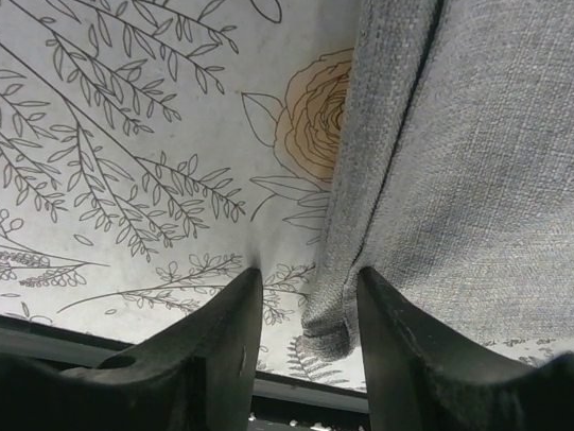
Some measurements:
- true distance the spot at [242, 205] to the napkin at [558, 121]: 3.4 in
- true distance the spot at [420, 109] to the spot at [555, 253]: 3.3 in
- true distance the spot at [109, 149] to the spot at [437, 377]: 3.7 in
- true distance the spot at [21, 282] to the spot at [416, 325]: 4.8 in
- the napkin at [558, 121] vs the spot at [437, 377] closest: the spot at [437, 377]
